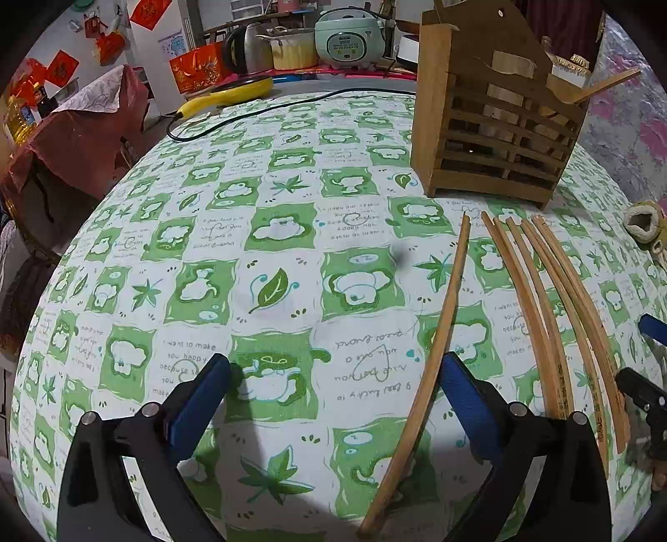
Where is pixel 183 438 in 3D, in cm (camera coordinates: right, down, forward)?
(-4.9, 5.0, 6.1)

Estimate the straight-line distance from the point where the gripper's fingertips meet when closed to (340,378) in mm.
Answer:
24

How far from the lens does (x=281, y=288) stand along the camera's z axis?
5.35 inches

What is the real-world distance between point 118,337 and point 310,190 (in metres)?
0.172

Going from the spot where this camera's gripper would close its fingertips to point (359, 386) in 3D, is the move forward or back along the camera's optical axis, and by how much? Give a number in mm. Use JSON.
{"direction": "back", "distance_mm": 25}

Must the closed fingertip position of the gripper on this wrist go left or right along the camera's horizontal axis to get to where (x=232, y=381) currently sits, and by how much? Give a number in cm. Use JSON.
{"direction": "left", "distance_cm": 4.7}

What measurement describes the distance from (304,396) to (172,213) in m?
0.183

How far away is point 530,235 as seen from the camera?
0.518 ft

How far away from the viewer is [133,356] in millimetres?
109

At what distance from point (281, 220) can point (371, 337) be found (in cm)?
9.9

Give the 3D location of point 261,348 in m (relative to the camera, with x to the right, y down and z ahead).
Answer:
(-0.035, 0.031, 0.116)

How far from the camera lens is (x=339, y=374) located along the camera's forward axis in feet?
0.358

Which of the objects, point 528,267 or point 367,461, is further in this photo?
point 528,267

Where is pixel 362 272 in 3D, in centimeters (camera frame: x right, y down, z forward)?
(1.5, -0.6, 14.2)

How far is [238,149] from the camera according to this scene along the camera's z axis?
243mm

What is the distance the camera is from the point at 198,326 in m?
0.122

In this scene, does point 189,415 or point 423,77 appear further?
point 423,77

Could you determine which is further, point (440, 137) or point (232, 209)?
point (232, 209)

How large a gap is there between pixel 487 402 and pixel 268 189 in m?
0.197

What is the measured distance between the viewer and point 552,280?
13.6 cm

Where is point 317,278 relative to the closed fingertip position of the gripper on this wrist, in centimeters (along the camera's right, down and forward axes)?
(-0.9, -3.8, 0.9)

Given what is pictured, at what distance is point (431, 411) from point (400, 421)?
15mm

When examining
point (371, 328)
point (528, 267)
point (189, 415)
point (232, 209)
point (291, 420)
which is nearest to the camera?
point (189, 415)

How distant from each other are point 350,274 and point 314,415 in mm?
76

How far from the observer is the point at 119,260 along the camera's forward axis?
154mm

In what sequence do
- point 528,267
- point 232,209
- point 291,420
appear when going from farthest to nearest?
point 232,209, point 528,267, point 291,420

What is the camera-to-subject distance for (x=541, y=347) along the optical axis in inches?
4.27
